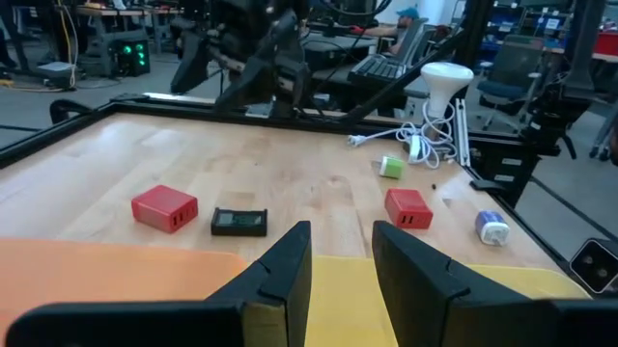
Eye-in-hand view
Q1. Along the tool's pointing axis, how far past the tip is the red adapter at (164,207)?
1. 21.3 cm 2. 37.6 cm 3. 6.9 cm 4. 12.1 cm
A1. 1

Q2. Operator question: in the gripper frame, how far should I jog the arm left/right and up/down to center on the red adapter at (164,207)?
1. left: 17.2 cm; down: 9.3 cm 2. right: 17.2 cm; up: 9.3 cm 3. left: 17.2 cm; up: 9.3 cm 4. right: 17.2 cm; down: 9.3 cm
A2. 1

